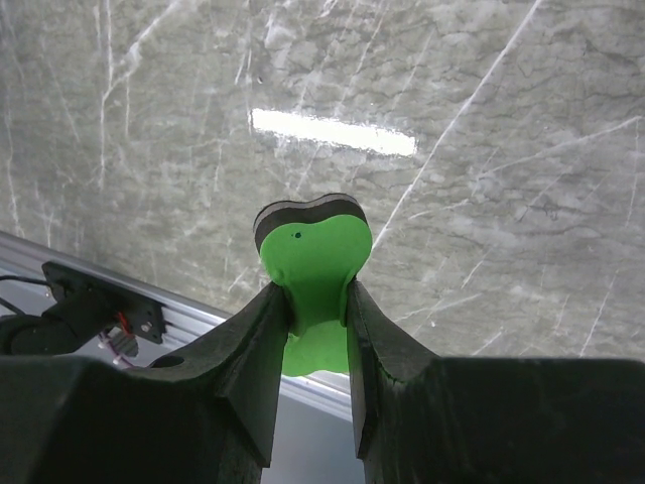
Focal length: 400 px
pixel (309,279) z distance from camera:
5.2 inches.
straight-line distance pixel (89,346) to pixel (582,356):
26.2 inches.
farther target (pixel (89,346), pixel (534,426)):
Pixel (89,346).
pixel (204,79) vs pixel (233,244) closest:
Pixel (204,79).
